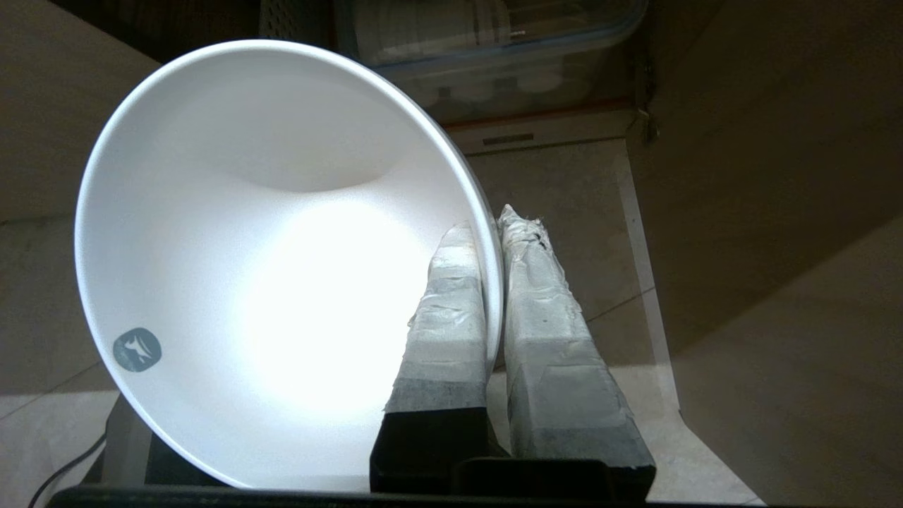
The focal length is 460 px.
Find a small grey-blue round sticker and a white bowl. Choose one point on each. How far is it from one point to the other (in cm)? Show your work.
Small grey-blue round sticker: at (136, 346), depth ~ 12.9 cm
White bowl: at (280, 185), depth ~ 15.3 cm
Gap in the image plane ~ 5.9 cm
Depth gap = 15.3 - 12.9 = 2.4 cm
Distance = sqrt(gap in the image plane**2 + depth gap**2) = sqrt(5.9**2 + 2.4**2) = 6.4 cm
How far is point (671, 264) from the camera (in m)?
0.553
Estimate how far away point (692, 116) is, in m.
0.414
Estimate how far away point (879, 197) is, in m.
0.220
